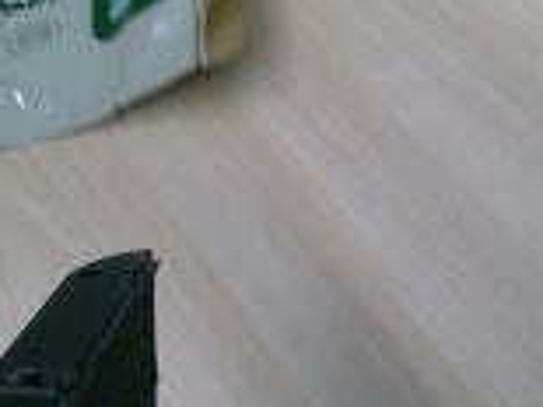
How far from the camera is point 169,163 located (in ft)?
0.651

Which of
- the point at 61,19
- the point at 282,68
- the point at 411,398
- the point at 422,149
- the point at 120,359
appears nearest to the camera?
the point at 120,359

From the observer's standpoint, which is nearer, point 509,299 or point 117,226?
point 509,299

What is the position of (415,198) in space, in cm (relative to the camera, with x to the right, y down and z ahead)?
(3.4, -0.1, 17.8)

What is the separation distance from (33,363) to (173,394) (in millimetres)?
100

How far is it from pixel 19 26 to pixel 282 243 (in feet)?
0.360

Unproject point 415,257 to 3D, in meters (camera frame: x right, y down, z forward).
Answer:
(0.032, 0.012, 0.171)

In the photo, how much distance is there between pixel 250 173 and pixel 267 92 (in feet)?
0.079

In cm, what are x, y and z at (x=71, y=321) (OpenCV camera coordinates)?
(-2.1, 1.3, 8.1)

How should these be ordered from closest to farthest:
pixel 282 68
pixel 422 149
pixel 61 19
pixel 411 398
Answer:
pixel 411 398 → pixel 422 149 → pixel 282 68 → pixel 61 19

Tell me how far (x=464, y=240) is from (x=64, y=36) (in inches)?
5.08

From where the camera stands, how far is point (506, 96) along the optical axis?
18.5 centimetres

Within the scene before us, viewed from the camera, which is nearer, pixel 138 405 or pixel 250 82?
pixel 138 405

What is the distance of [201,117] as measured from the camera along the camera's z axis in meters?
0.203

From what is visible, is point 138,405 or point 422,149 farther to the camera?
point 422,149

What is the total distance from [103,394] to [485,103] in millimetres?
137

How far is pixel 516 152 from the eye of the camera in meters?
0.177

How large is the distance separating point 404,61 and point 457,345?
0.250 feet

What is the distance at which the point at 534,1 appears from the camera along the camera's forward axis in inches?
7.72

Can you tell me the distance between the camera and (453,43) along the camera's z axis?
196 mm

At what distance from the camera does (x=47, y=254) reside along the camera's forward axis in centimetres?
19.4

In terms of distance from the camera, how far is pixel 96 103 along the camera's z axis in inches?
8.31

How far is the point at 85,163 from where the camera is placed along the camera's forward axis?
205 millimetres
